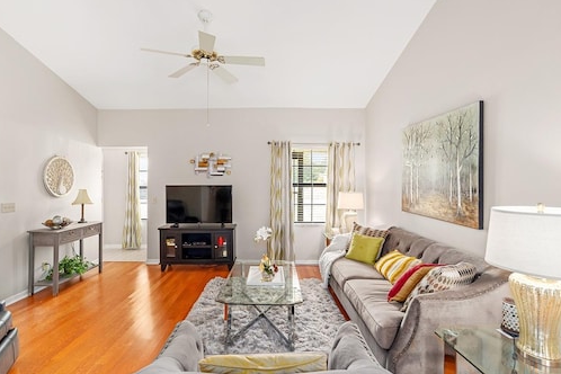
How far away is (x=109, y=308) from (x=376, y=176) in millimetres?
4202

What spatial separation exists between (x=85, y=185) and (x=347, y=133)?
4658mm

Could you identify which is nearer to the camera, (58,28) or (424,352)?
(424,352)

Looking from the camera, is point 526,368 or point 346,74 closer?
point 526,368

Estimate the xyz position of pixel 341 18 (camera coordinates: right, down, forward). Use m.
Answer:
(0.68, -1.88, 3.47)

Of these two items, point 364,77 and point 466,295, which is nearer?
point 466,295

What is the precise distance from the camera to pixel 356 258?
3957 mm

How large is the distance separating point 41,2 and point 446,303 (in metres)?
4.65

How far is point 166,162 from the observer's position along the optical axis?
18.2 ft

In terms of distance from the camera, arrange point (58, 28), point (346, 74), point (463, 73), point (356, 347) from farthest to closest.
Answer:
point (346, 74) > point (58, 28) > point (463, 73) > point (356, 347)

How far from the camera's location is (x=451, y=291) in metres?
2.21

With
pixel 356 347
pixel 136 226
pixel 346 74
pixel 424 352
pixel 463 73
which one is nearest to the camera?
pixel 356 347

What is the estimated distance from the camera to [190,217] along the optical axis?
17.3 ft

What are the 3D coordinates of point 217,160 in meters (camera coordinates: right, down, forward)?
(-1.13, -0.48, 5.52)

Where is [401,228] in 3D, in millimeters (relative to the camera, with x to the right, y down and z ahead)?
(1604, 544, 4240)

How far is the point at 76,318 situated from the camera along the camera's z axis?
10.8 feet

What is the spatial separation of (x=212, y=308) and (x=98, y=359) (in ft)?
4.01

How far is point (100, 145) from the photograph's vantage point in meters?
5.53

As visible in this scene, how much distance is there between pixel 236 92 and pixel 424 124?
9.60ft

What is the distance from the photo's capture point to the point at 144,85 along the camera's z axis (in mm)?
4792

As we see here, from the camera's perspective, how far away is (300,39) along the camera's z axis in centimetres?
384

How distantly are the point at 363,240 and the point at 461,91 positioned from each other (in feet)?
6.52

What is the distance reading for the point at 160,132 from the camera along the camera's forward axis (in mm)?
5541
